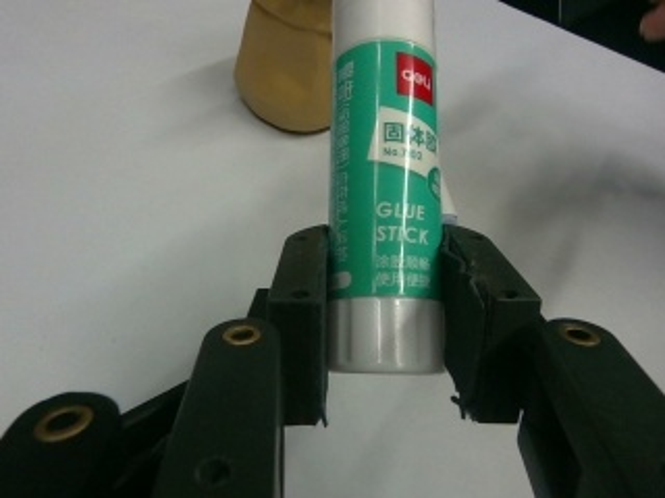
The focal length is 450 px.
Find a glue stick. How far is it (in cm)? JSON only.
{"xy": [385, 210], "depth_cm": 8.1}
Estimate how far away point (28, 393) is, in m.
0.142
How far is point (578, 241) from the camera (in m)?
0.250
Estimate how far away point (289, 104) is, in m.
0.245
